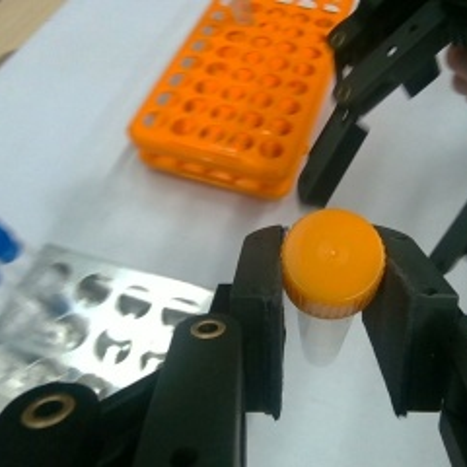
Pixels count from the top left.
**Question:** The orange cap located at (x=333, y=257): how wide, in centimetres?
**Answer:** 2.2 centimetres.

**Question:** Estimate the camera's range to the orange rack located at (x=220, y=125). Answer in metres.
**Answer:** 0.309 metres.

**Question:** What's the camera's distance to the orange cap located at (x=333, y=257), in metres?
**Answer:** 0.090 metres.

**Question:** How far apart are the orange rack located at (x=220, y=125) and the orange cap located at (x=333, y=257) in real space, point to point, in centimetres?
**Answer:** 24.2 centimetres.

